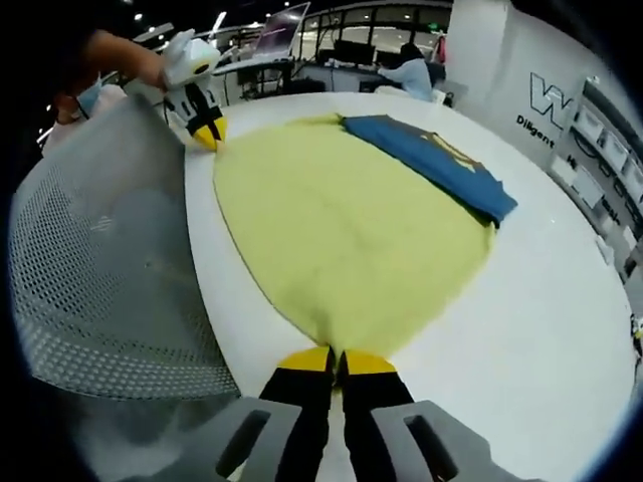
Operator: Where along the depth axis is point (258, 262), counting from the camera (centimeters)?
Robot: 15.5 cm.
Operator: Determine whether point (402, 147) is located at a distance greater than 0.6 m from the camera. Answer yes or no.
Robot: No.
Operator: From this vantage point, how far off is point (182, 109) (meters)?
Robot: 0.192 m.
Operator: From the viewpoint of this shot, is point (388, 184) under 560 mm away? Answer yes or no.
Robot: Yes.
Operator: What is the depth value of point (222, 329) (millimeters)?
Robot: 120 mm.
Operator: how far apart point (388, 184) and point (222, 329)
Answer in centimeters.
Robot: 22.0 cm.
